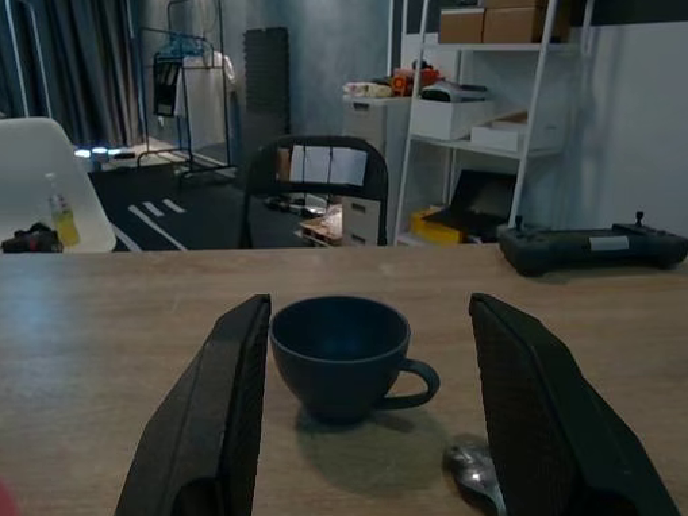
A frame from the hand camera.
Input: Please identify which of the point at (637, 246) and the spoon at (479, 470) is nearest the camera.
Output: the spoon at (479, 470)
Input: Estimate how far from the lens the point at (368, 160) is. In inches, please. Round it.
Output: 54 in
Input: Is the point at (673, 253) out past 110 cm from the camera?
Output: no
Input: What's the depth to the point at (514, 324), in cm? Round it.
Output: 9 cm
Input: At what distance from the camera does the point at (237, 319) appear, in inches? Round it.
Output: 4 in
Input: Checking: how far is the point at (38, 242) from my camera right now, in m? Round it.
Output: 1.36 m
